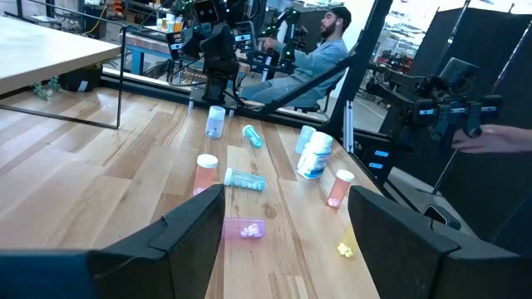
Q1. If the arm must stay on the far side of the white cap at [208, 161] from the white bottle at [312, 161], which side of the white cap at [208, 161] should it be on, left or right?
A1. Left.

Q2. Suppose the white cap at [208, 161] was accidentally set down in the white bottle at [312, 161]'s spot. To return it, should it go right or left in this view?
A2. Left.

